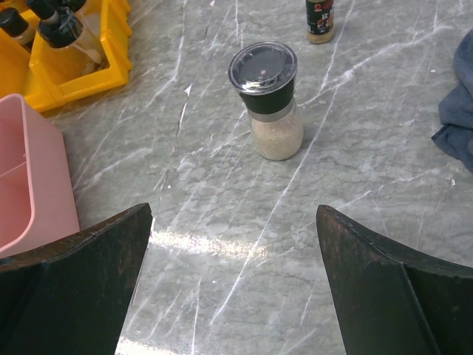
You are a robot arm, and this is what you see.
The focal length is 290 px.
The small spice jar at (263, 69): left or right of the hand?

Right for the small spice jar at (263, 69).

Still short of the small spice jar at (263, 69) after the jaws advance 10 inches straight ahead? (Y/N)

N

